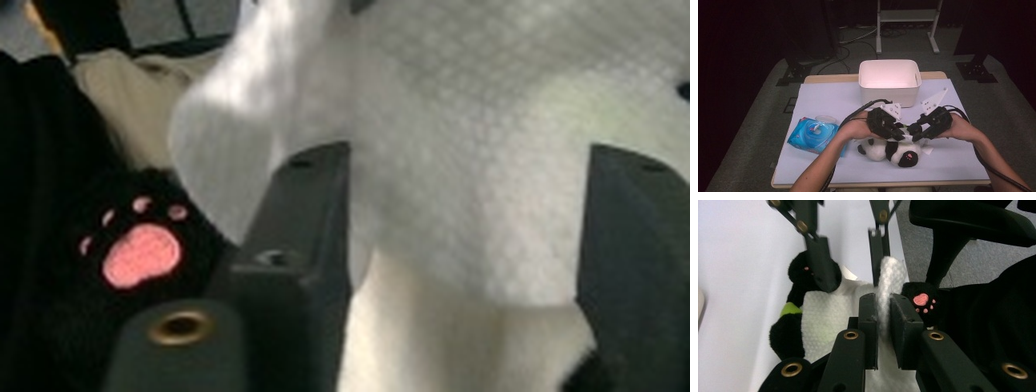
Tell me the distance between the camera and the wipe at column 526, row 46. A rough figure will do.
Answer: 136 millimetres
What is the depth value of point column 259, row 369? A rough figure will do.
Answer: 75 millimetres
please estimate depth for point column 166, row 279
A rough figure will do.
Answer: 137 millimetres
